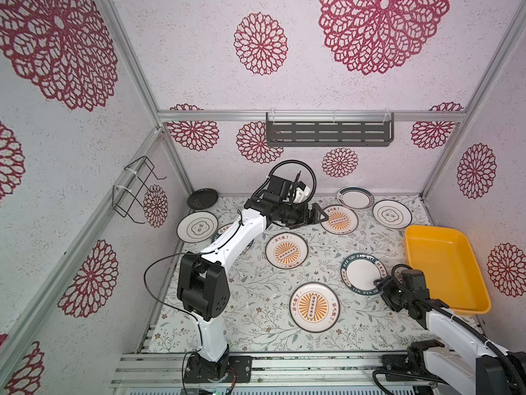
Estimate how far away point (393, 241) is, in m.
1.066
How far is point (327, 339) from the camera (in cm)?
81.4
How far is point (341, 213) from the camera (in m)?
1.165
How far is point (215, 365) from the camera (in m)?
0.636
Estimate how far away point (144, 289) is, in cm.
48.5
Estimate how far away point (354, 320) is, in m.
0.855
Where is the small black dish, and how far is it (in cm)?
(203, 199), 121.6 cm
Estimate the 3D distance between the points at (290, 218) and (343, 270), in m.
0.362
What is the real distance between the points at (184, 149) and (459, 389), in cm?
121.5
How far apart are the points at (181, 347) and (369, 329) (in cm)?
62.5
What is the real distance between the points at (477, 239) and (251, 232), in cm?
86.9
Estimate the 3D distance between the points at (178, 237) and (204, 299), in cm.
66.1
